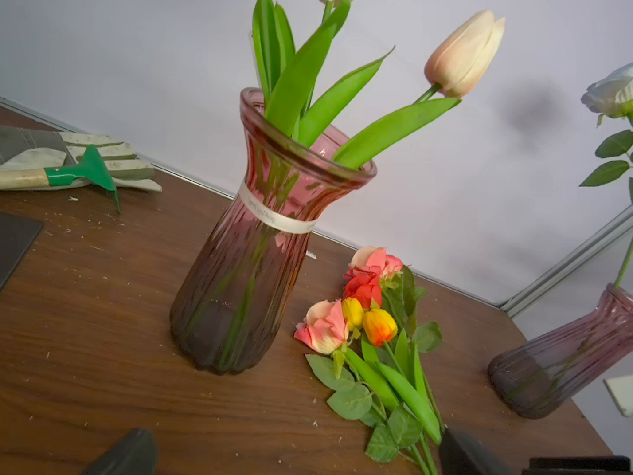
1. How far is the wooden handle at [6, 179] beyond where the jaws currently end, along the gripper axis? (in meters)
0.248 m.
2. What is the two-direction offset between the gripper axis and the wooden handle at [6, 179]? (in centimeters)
Left: 29.4 cm, up: 2.5 cm.
